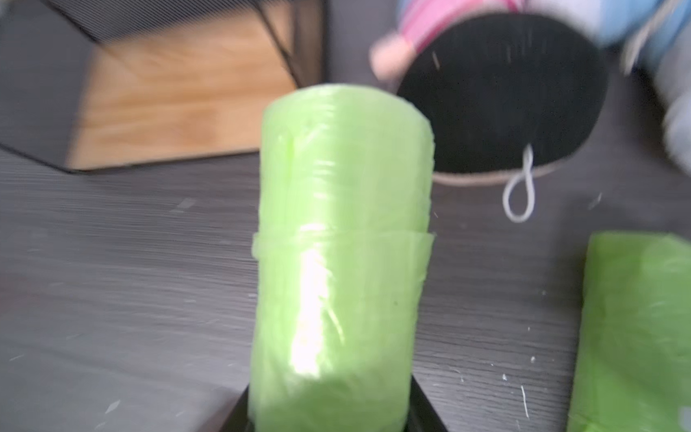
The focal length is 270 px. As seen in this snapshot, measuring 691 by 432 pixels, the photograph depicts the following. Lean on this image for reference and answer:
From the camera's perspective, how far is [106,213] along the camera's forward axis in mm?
284

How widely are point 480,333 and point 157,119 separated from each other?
13.54 inches

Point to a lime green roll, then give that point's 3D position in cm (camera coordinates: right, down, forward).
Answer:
(343, 244), at (-0.1, 0.6, 5.8)

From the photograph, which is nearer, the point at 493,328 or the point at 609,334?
the point at 609,334

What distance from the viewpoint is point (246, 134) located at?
25.2cm

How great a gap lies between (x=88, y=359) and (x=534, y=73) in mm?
396

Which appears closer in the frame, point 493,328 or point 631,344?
point 631,344

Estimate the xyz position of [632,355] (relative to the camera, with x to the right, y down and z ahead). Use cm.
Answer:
(14.2, 6.4, 13.9)

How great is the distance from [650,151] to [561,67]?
0.430 ft

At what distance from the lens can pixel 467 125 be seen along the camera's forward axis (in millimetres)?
142

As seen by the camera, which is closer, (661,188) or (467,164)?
(467,164)

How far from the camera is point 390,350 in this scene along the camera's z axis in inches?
2.45

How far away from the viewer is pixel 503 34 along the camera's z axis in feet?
0.44

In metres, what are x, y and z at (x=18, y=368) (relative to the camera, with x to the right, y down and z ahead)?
(-0.327, 0.142, 0.263)

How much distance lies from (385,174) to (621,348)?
0.558 feet

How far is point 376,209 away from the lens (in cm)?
6.0

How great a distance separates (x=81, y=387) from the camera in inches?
9.57

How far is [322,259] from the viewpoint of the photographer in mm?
59
